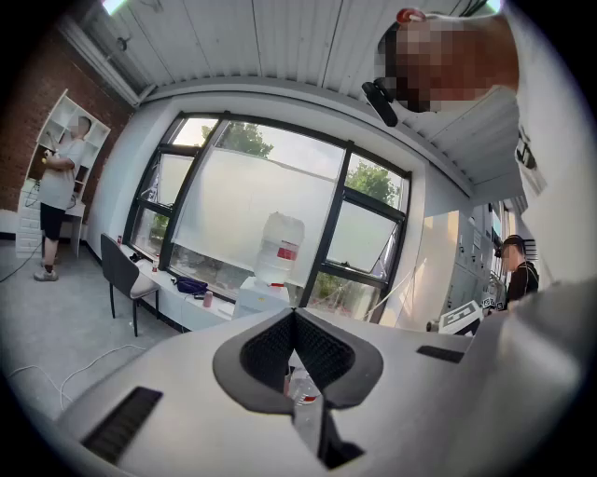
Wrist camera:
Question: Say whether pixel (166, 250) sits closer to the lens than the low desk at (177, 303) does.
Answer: No

